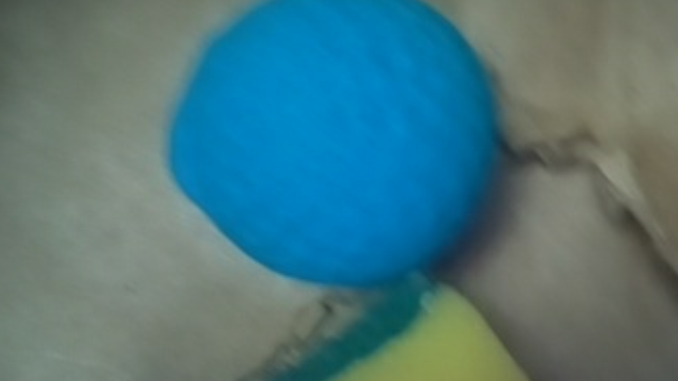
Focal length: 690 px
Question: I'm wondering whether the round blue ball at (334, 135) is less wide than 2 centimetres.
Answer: No

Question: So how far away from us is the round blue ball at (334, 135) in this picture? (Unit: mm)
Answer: I'd estimate 81 millimetres.

